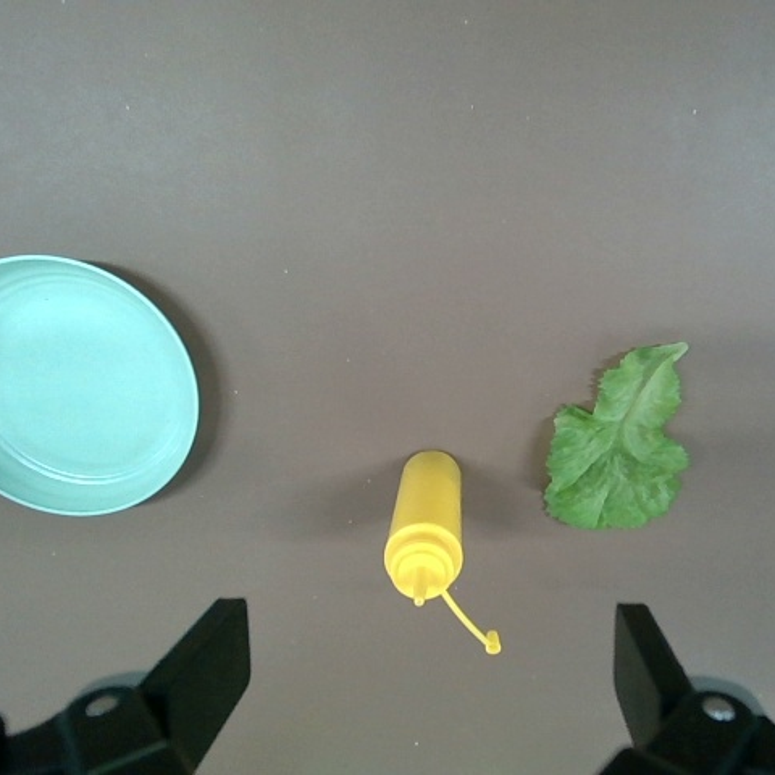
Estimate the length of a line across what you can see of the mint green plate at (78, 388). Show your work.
True span: about 19.6 cm
Opposite edges: (78, 262), (78, 515)
Apparent span = 515 - 262 = 253 px
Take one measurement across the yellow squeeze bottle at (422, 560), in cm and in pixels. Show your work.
True span: about 4.6 cm
Opposite edges: (386, 569), (461, 552)
Apparent span = sqrt((461 - 386)^2 + (569 - 552)^2) = 77 px
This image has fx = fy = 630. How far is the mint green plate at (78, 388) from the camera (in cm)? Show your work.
Distance = focal length * true span / apparent span = 630 * 19.6 / 253 = 48.8 cm
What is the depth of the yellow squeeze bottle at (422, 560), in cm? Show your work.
Distance = focal length * true span / apparent span = 630 * 4.6 / 77 = 37.6 cm
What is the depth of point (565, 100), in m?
0.438
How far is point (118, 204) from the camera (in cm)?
44.6
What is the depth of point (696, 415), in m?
0.505
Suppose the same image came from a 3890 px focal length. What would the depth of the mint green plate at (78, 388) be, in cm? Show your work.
Distance = focal length * true span / apparent span = 3890 * 19.6 / 253 = 301.4 cm
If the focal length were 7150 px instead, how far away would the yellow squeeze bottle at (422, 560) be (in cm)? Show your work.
Distance = focal length * true span / apparent span = 7150 * 4.6 / 77 = 427.1 cm
